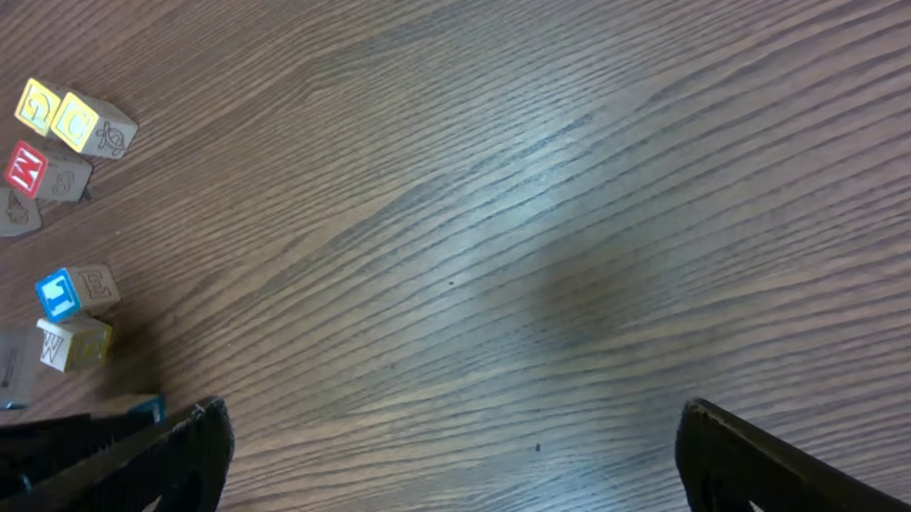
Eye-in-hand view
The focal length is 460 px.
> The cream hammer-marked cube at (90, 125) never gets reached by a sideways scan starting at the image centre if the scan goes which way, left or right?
right
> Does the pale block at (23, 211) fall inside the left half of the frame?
yes
